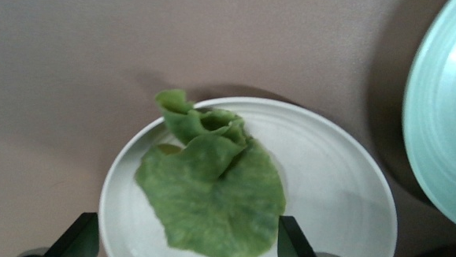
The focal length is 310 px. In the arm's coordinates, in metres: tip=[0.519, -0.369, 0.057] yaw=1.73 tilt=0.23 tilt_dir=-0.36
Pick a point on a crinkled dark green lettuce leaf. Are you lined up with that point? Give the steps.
Crinkled dark green lettuce leaf: pixel (212, 195)
Spot straight below the gripper: (200, 186)
Gap right in the image ≈ 0.008 m
Gap up in the image ≈ -0.008 m
Image right, in the arm's axes = (cos(yaw), sin(yaw)) = (cos(1.73), sin(1.73)) = (-0.159, 0.987)
Image up, in the arm's axes = (-sin(yaw), cos(yaw)) = (-0.987, -0.159)
Move = gap right · image right + gap up · image up = 0.008 · (-0.159, 0.987) + (-0.008) · (-0.987, -0.159) = (0.007, 0.009) m
New position = tip + move = (0.519, -0.369) + (0.007, 0.009) = (0.526, -0.360) m
Length of the move = √(0.007² + 0.009²) = 0.011 m
Lined up (within 0.02 m)? 0.011 < 0.02, so yes
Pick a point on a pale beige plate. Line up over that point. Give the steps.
Pale beige plate: pixel (331, 182)
Spot straight below the gripper: (200, 186)
Gap right in the image ≈ 0.089 m
Gap up in the image ≈ 0.001 m
Image right, in the arm's axes = (cos(yaw), sin(yaw)) = (cos(1.73), sin(1.73)) = (-0.159, 0.987)
Image up, in the arm's axes = (-sin(yaw), cos(yaw)) = (-0.987, -0.159)
Move = gap right · image right + gap up · image up = 0.089 · (-0.159, 0.987) + 0.001 · (-0.987, -0.159) = (-0.015, 0.088) m
New position = tip + move = (0.519, -0.369) + (-0.015, 0.088) = (0.504, -0.281) m
Length of the move = √((-0.015)² + 0.088²) = 0.089 m
Lined up to begin with (within 0.02 m)? 0.089 ≥ 0.02, so no
